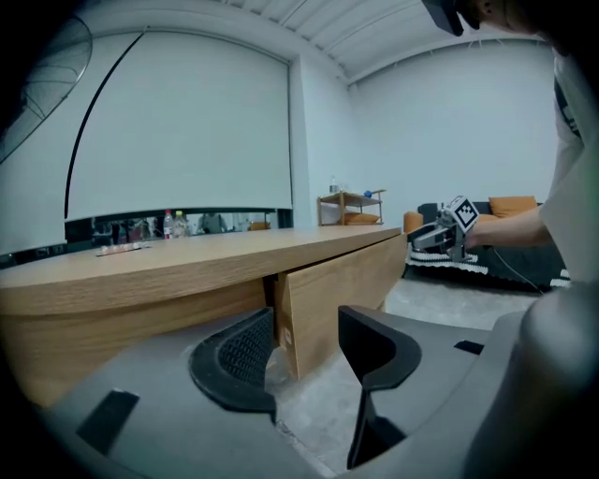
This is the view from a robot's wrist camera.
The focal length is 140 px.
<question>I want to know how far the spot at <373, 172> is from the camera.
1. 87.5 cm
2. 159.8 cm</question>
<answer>2</answer>
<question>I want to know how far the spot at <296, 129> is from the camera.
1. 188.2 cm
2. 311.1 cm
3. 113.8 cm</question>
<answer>3</answer>
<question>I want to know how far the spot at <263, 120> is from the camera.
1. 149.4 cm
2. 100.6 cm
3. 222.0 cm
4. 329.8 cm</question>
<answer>2</answer>
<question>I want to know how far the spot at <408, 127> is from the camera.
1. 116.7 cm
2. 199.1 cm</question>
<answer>1</answer>
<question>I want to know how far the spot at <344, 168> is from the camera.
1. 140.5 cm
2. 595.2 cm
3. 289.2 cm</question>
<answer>1</answer>
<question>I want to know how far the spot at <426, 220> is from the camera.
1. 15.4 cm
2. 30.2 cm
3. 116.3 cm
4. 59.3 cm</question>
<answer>3</answer>
